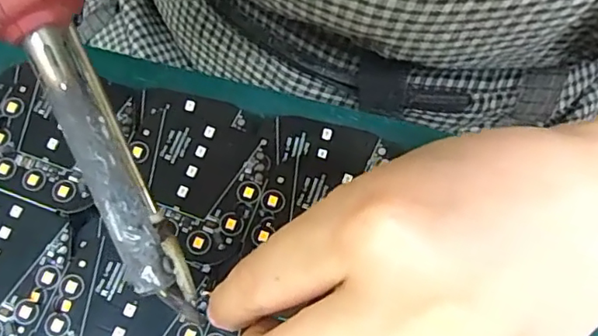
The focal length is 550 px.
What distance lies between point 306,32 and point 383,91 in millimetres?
48

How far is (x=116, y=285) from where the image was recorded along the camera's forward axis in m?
0.184

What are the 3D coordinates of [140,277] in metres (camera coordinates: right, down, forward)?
(-0.047, 0.032, 0.156)

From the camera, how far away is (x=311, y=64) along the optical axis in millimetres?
294

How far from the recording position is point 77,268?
18.5 centimetres

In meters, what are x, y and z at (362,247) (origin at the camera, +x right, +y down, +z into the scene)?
(0.013, 0.017, 0.118)

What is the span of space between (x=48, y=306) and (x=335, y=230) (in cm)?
11.4

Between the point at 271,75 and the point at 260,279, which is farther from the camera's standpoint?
the point at 271,75

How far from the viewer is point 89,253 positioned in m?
0.188

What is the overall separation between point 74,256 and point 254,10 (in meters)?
0.164

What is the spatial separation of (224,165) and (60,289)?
7.3 cm

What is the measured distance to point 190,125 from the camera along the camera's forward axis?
209 millimetres

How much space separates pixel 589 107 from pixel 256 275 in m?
0.285

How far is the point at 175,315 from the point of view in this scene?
18.2cm

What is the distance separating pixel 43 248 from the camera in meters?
0.185

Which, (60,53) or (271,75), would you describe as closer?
(60,53)

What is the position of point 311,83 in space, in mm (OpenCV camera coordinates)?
(5, -46, 308)

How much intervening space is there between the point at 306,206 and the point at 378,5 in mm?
72

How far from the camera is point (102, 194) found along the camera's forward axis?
0.153 meters

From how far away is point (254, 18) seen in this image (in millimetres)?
294

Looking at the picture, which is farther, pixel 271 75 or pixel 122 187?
pixel 271 75
